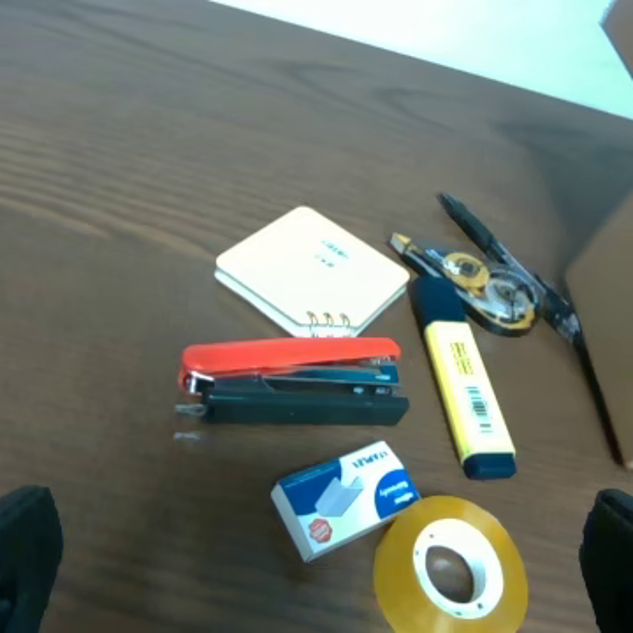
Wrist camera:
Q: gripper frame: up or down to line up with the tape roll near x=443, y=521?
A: Down
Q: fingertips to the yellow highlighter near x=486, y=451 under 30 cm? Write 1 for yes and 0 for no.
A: 1
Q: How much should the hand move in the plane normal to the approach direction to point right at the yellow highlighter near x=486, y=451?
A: Right 7.5 cm / down 9.2 cm
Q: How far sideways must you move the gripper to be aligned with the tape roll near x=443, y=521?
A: Right 5.0 cm
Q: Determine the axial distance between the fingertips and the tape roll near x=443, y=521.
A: Roughly 9.3 cm
